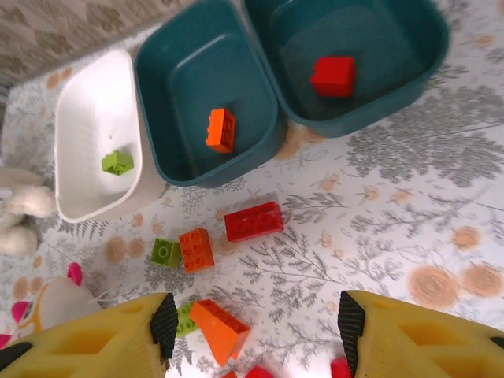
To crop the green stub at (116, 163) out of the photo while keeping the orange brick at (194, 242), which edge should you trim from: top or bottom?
top
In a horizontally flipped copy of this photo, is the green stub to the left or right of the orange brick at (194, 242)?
right
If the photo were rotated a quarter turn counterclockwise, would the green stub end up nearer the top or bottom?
bottom
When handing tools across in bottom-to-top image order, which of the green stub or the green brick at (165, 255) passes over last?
the green stub
